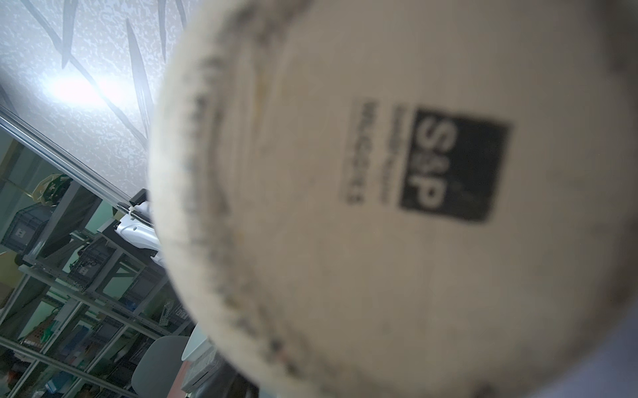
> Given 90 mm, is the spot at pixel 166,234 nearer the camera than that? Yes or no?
Yes
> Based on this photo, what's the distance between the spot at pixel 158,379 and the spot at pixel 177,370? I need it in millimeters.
Approximately 90 mm
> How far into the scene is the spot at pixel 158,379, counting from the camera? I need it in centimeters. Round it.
Approximately 114 cm
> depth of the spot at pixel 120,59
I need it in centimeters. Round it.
Approximately 55 cm
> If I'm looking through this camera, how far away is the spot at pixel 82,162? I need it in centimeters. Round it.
Approximately 63 cm
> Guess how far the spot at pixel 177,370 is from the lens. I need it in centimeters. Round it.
Approximately 116 cm
